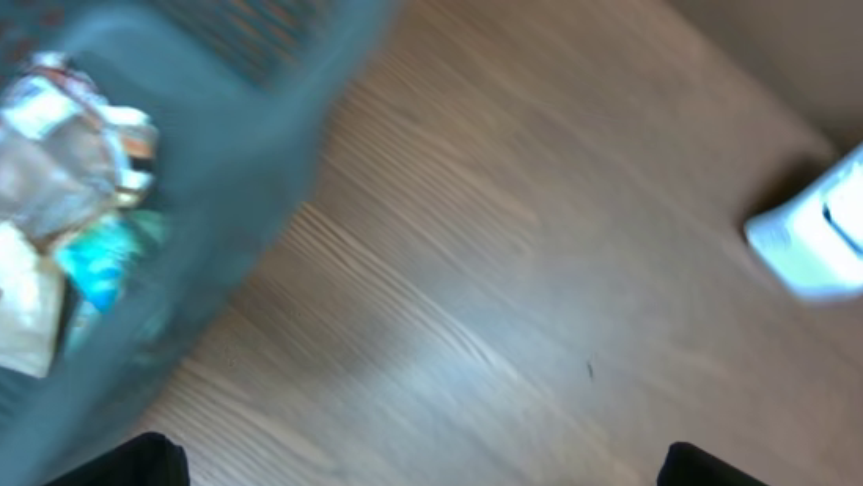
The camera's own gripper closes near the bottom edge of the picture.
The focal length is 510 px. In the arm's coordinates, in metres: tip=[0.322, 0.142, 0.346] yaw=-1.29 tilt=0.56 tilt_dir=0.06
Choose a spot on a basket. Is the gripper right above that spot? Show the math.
Basket: at (233, 68)
Spot straight below the gripper: (360, 358)
Gap right in the picture ~ -0.109 m
Gap up in the picture ~ 0.235 m
Picture right, in the arm's axes = (cos(yaw), sin(yaw)) = (cos(-1.29), sin(-1.29)) = (0.277, -0.961)
Picture up, in the arm's axes = (-sin(yaw), cos(yaw)) = (0.961, 0.277)
Move = gap right * picture right + gap up * picture up = -0.109 * (0.277, -0.961) + 0.235 * (0.961, 0.277) = (0.196, 0.170) m
Goal = tip + move = (0.322, 0.142) + (0.196, 0.170) = (0.518, 0.312) m
Length of the move = sqrt(0.196**2 + 0.170**2) = 0.259 m
Lined up (within 0.02 m)? 0.259 >= 0.02, so no
